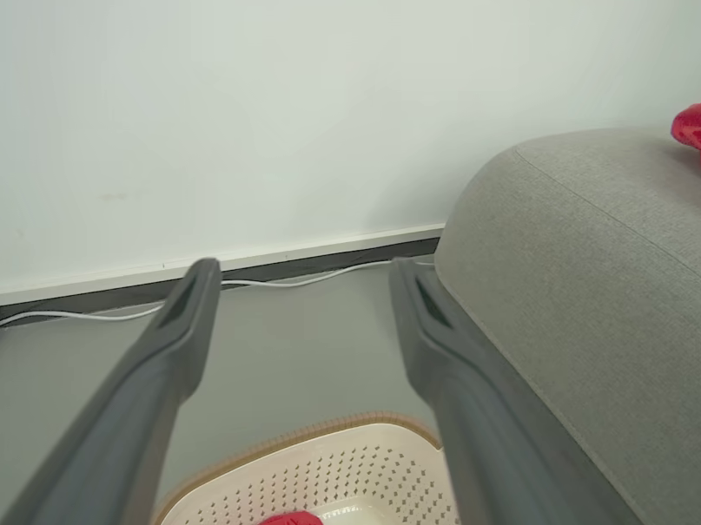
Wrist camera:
**the depth at the point at x=490, y=43?
1: 127 cm
2: 29 cm
3: 61 cm
4: 267 cm**
3

**distance from the point at x=490, y=43 to the point at x=656, y=322?
1: 42 cm
2: 82 cm
3: 22 cm**
1

**Along the viewing direction, how far away is the point at x=656, y=322?
1: 84 cm
2: 387 cm
3: 39 cm
4: 181 cm**
3

**Find the depth of the point at x=285, y=406.
1: 134 cm
2: 212 cm
3: 54 cm
4: 85 cm**
3

**Is distance camera to the point at x=691, y=62 smaller than 40 cm?
1: Yes
2: No**
2

**Estimate, in the real 3D scene, the distance from the point at x=285, y=406 to the point at x=691, y=62.
1: 46 cm
2: 94 cm
3: 190 cm
4: 385 cm**
2

**Let me know the depth of the point at x=421, y=253.
1: 81 cm
2: 270 cm
3: 148 cm
4: 44 cm**
1

**How far does the point at x=400, y=0 lie from the point of view of this shot?
1: 79 cm
2: 51 cm**
2

